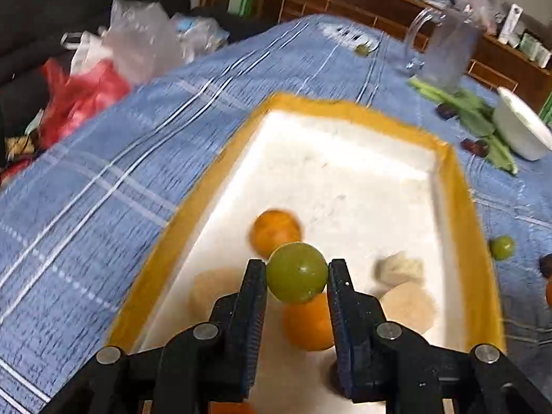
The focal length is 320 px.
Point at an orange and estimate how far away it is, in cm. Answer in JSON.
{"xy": [276, 227], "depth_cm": 19.4}
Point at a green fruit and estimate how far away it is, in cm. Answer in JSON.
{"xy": [297, 267], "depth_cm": 10.8}
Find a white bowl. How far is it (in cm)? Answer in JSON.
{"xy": [519, 125], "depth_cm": 39.1}
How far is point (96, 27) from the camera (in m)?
0.732
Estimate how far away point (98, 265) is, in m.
0.163
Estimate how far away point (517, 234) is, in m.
0.290
